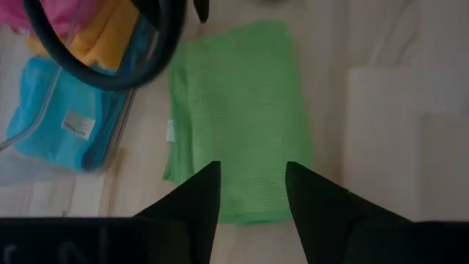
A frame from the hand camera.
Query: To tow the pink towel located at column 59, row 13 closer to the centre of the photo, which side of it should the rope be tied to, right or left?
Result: Right
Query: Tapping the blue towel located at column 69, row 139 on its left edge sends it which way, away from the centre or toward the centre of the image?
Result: Toward the centre
